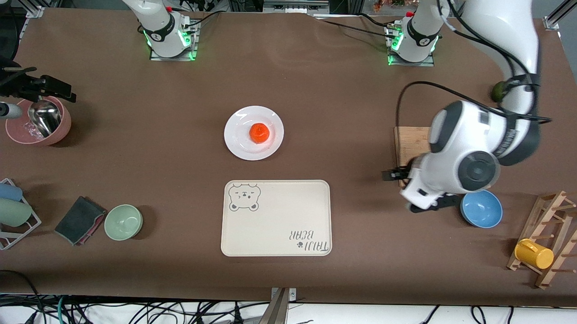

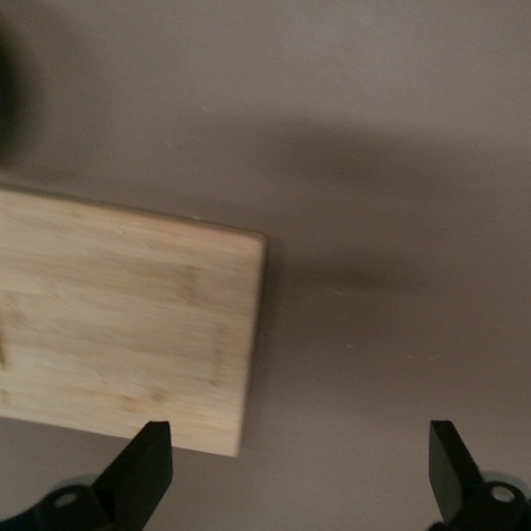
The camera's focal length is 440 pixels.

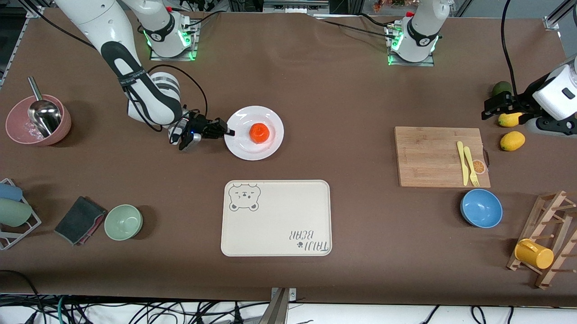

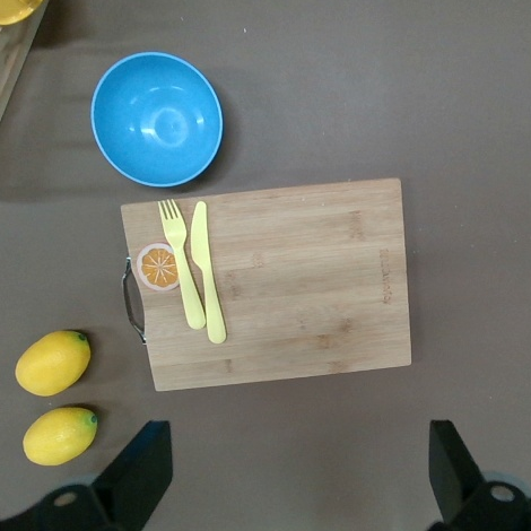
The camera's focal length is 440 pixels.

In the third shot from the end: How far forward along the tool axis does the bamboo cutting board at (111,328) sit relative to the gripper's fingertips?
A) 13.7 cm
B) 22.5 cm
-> B
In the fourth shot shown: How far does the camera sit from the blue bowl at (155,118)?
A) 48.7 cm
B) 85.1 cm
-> A
